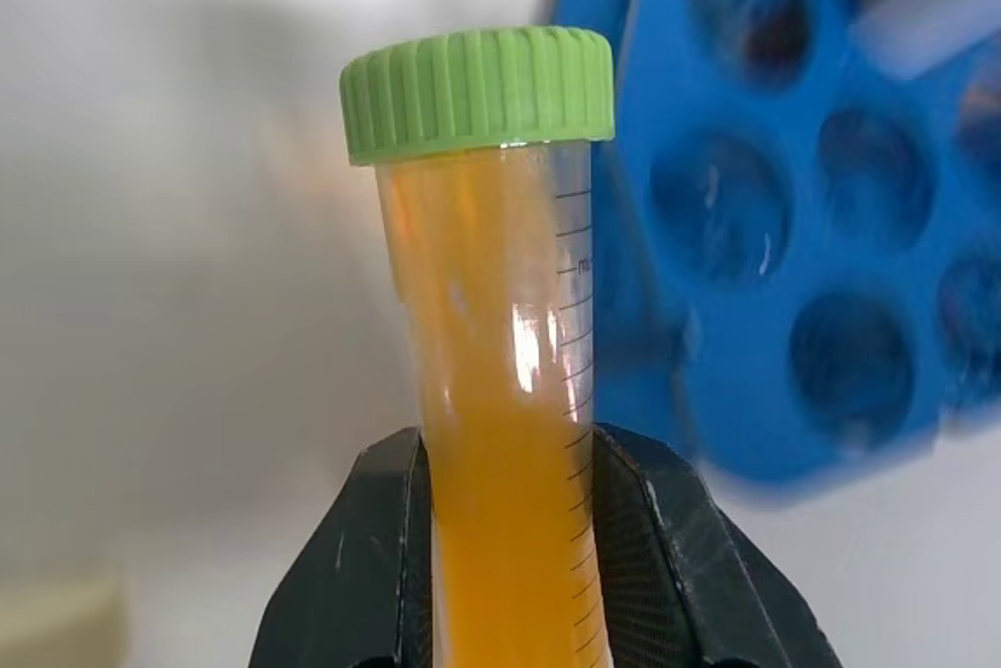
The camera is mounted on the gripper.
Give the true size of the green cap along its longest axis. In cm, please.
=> 3.2 centimetres
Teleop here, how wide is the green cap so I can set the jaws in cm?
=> 1.2 centimetres
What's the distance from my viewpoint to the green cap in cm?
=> 7.2 centimetres
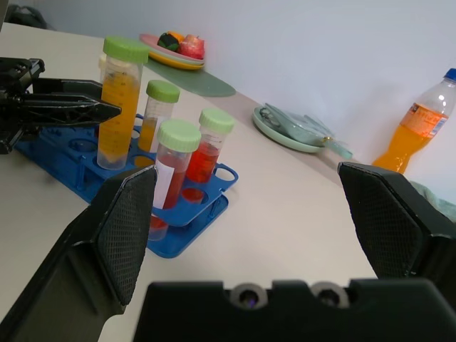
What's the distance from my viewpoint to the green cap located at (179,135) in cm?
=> 21.5 centimetres
